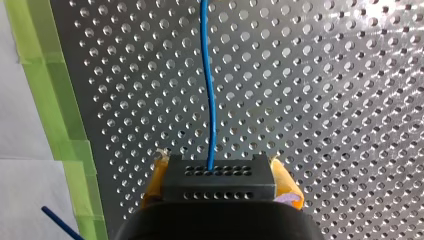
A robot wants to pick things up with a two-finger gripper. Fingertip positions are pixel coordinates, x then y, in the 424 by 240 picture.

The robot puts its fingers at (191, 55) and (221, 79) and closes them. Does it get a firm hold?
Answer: No

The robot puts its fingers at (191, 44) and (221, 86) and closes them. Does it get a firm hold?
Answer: No

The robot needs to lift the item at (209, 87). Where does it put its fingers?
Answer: [[189, 71], [225, 63]]

